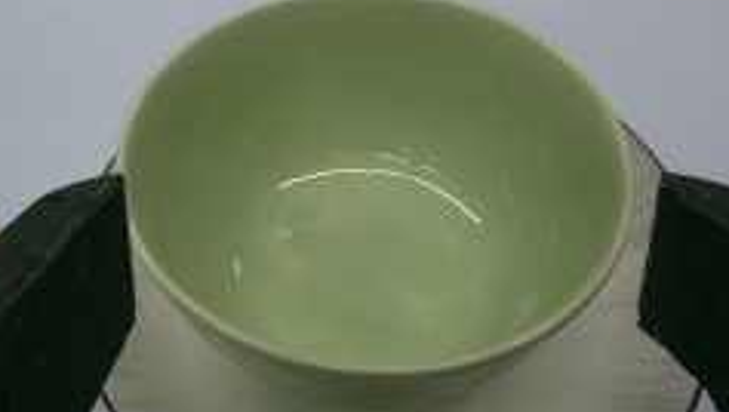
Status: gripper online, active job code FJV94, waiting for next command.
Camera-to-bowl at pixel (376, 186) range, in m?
0.216 metres.
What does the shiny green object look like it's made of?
Glazed ceramic, it seems
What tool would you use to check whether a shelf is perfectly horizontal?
A spirit level
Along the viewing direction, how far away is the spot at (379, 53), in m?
0.201 metres.
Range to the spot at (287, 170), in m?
0.210 metres.
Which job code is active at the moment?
FJV94
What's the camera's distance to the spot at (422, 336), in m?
0.192 metres.
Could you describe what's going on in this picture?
A glossy, pale green bowl sits on a light-coloured plate with a dark rim, on a plain pale surface. The dark fingers of a gripper reach in from the left and right edges, one on each side of the bowl. The bowl looks empty apart from reflections of light on its inside.
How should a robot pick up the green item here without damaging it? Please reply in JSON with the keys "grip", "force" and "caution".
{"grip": "close both fingers evenly on opposite sides of the bowl", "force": "gentle but firm enough to stop the smooth surface slipping", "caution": "lift straight up and slowly, as it may be breakable and should not drag on the plate"}
